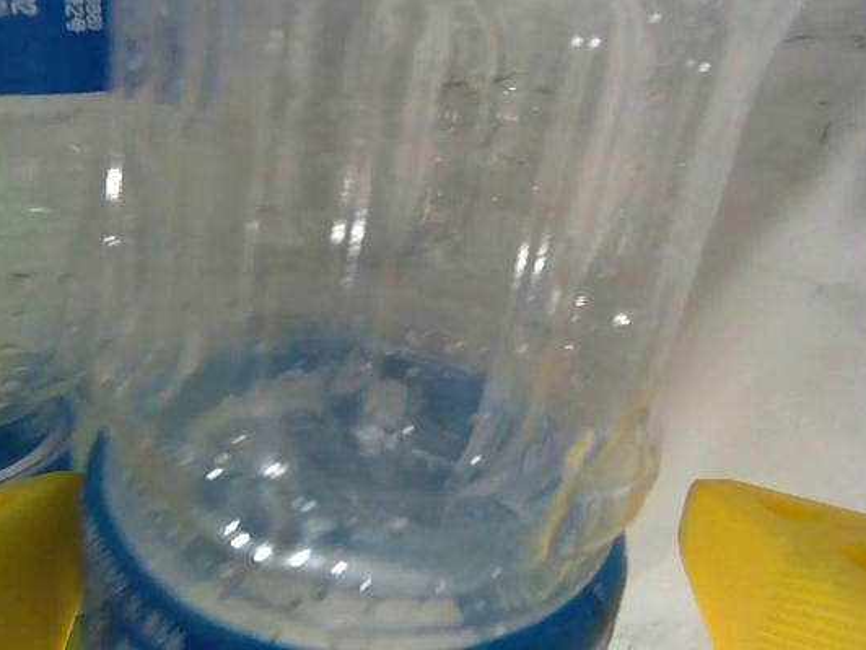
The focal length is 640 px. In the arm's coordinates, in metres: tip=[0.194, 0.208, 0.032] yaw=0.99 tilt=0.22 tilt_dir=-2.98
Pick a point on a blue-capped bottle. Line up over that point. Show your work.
Blue-capped bottle: pixel (438, 103)
Where the gripper would land: (404, 449)
Error right in the picture ≈ 0.004 m
Error up in the picture ≈ 0.058 m
Picture right, in the arm's axes = (cos(yaw), sin(yaw)) = (cos(0.99), sin(0.99)) = (0.549, 0.836)
Picture up, in the arm's axes = (-sin(yaw), cos(yaw)) = (-0.836, 0.549)
Move = error right · picture right + error up · picture up = 0.004 · (0.549, 0.836) + 0.058 · (-0.836, 0.549) = (-0.046, 0.035) m
Goal = tip + move = (0.194, 0.208) + (-0.046, 0.035) = (0.148, 0.243) m
Distance to move = √((-0.046)² + 0.035²) = 0.058 m
Lined up already (within 0.02 m)? 0.058 ≥ 0.02, so no
